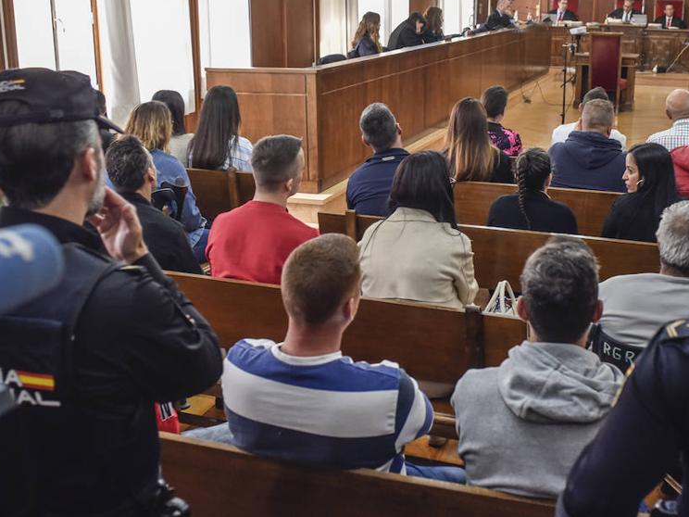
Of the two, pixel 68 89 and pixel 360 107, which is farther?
pixel 360 107

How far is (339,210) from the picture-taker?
7177 millimetres

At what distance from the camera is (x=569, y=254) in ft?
5.84

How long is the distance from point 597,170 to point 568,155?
18cm

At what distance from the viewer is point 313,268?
1840mm

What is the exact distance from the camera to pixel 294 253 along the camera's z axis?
76.1 inches

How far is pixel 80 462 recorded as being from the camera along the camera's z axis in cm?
129

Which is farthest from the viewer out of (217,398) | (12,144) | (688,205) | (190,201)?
(190,201)

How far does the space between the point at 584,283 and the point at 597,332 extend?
91 cm

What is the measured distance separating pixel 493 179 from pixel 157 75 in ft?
12.7

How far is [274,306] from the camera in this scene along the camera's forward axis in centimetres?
290

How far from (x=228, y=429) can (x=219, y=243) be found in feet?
3.82

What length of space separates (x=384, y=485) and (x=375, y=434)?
0.34 ft

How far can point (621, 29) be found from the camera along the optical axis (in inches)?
673

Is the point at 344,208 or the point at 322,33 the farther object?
the point at 322,33

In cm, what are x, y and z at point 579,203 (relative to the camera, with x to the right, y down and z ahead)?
(119, -28, 445)

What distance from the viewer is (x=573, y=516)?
122cm

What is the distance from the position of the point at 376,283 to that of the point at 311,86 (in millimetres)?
4245

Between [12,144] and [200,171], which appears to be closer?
[12,144]

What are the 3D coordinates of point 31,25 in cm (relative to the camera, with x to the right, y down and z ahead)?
(-246, -184, 708)

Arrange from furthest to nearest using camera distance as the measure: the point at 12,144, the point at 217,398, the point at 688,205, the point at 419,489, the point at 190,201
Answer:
the point at 190,201 → the point at 217,398 → the point at 688,205 → the point at 419,489 → the point at 12,144

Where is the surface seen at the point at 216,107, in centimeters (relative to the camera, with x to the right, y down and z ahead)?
(-71, -84, 493)

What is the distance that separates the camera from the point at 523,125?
11058 millimetres
